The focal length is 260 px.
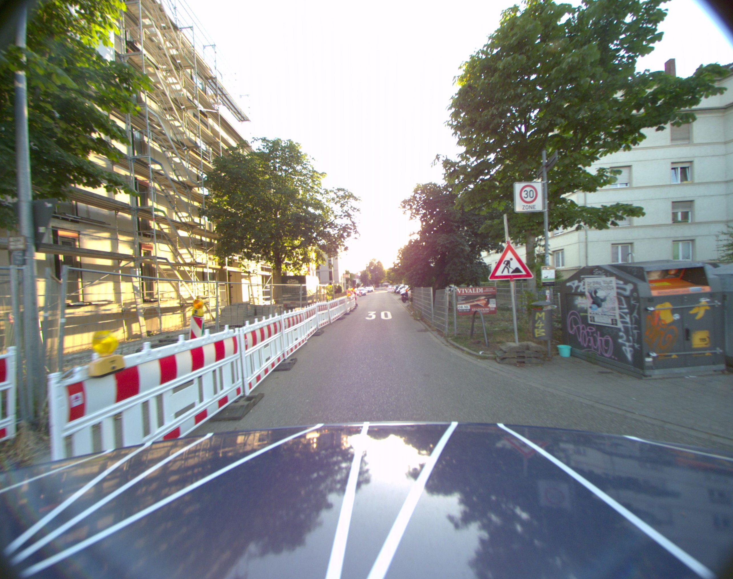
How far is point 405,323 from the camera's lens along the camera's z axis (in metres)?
12.5

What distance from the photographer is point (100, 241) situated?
930cm

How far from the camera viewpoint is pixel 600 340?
4.56 m

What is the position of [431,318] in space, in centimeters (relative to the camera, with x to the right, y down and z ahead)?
(268, 118, 1073)

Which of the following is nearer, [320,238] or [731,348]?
[731,348]

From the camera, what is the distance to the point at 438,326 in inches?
374

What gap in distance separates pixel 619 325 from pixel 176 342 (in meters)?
12.6

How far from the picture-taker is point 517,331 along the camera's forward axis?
22.5 ft

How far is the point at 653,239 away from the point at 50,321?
103 ft

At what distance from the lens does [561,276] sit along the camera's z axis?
22.8m

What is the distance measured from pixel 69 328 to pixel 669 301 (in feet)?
51.6

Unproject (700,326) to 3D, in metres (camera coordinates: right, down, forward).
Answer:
(4.85, 0.54, 3.76)

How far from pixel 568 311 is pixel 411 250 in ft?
34.9

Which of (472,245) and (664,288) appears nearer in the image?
(664,288)

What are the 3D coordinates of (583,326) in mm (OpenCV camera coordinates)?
(4131, 714, 4939)

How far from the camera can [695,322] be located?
3.74 metres

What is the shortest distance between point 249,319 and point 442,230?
1050 centimetres

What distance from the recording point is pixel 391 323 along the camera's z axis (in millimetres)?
12458

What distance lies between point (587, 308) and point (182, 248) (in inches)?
693

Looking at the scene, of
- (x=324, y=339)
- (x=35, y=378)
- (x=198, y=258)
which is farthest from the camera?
(x=198, y=258)

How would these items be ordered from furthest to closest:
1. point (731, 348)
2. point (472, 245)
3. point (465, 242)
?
1. point (472, 245)
2. point (465, 242)
3. point (731, 348)

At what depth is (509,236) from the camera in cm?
705
